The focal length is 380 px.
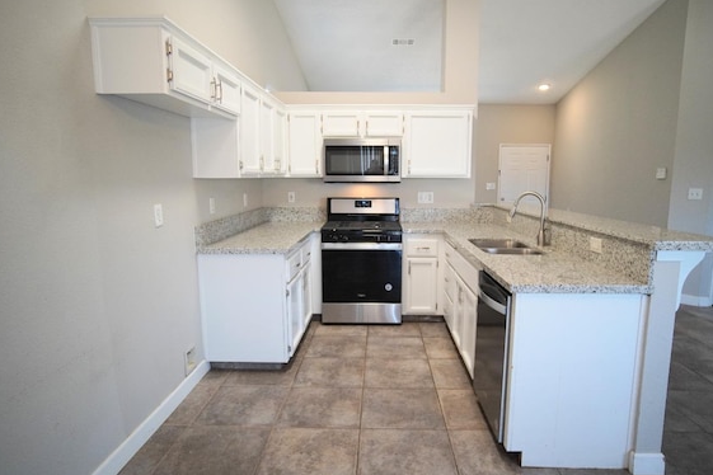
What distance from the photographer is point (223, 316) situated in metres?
2.61

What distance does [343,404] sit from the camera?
2249 millimetres

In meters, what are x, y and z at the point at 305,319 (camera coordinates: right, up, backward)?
(-0.42, -0.70, -3.22)

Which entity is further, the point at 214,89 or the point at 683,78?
the point at 683,78

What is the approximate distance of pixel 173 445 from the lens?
194 cm

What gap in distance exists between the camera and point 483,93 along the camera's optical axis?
6.55 m

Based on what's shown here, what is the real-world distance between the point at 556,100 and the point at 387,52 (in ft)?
11.5

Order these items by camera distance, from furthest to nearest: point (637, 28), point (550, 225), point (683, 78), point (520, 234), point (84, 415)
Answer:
point (637, 28) → point (683, 78) → point (520, 234) → point (550, 225) → point (84, 415)

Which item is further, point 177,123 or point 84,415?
point 177,123

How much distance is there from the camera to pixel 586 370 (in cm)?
165

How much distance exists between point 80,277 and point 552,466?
220 cm

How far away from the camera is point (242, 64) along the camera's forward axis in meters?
3.14

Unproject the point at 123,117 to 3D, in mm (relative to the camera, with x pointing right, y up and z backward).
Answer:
(-1068, 554, -1790)

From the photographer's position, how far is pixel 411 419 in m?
2.08

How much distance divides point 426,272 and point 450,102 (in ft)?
5.37

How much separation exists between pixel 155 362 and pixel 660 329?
2.44 m

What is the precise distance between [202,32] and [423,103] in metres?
1.94

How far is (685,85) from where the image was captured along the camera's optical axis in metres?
3.75

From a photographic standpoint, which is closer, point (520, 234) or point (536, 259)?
point (536, 259)

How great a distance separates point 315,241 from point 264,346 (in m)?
1.15

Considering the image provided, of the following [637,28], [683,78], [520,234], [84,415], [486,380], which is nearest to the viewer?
[84,415]

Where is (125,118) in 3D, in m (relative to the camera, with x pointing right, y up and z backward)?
(-1.07, 0.55, -1.80)

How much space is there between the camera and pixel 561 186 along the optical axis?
22.0 feet
